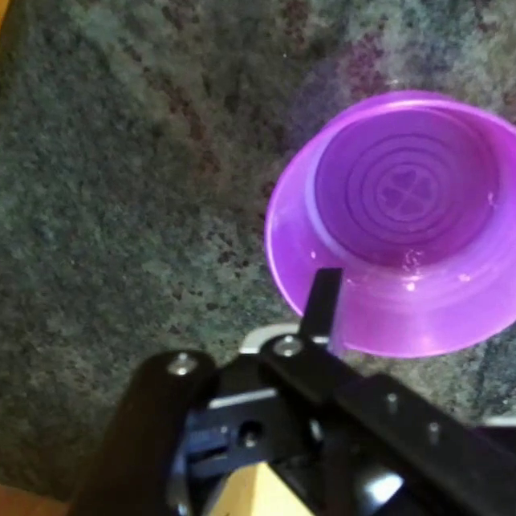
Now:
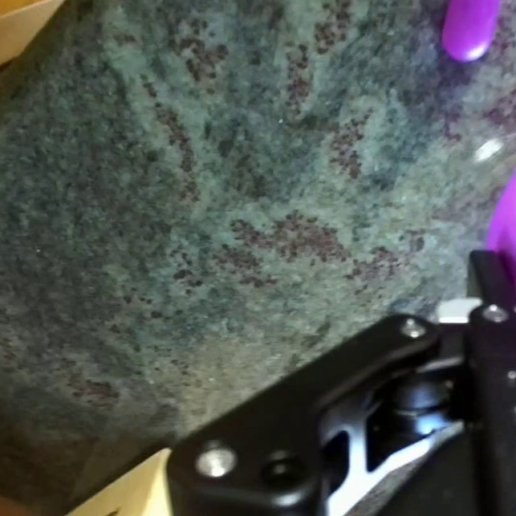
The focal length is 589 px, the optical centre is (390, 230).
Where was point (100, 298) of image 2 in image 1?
[149, 300]
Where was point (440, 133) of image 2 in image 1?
[472, 26]
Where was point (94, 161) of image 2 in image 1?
[98, 151]
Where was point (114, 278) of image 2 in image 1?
[157, 276]
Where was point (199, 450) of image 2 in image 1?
on the gripper
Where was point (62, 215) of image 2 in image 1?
[85, 218]
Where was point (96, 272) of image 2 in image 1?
[137, 273]
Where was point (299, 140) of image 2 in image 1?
[311, 73]
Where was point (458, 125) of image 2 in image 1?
[492, 11]
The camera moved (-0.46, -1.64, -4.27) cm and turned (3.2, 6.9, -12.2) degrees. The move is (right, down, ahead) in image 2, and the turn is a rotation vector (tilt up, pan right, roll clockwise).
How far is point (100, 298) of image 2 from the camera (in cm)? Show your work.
Match in image 1: (149, 300)
Lens distortion: small
Corrected for the turn = (149, 300) rotated by (-3.2, -6.9, 12.2) degrees = (46, 275)
Disparity in x = 46 - 100 = -54 px
Pixels from centre = 46 - 390 = -344 px
Depth = (focal length × move right - pixels from centre × move ahead) / disparity = (589 × (-0.46) - (-344) × (-4.27)) / (-54) = (-270.94 - 1468.88) / (-54) = -1739.82 / (-54) = 32.2 cm
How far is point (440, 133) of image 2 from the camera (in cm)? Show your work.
Match in image 1: (472, 26)
Lens distortion: small
Corrected for the turn = (472, 26) rotated by (-3.2, -6.9, 12.2) degrees = (437, 78)
Disparity in y = 78 - 133 = -55 px
Pixels from centre = 78 - 230 = -152 px
Depth = (focal length × move down - pixels from centre × move ahead) / disparity = (589 × (-1.64) - (-152) × (-4.27)) / (-55) = (-965.96 - 649.04) / (-55) = -1615 / (-55) = 29.4 cm
